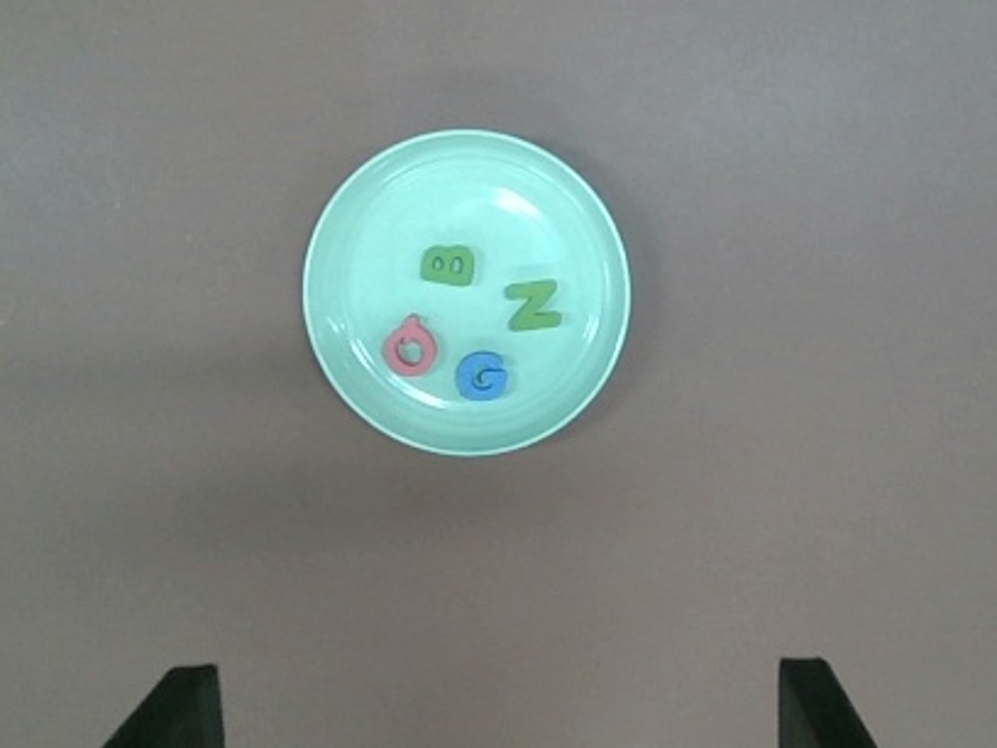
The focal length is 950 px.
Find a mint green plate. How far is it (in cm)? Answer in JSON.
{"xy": [467, 294], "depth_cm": 59.5}
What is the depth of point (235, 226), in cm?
59.5
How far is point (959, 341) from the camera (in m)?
0.594
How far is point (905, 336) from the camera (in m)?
0.595
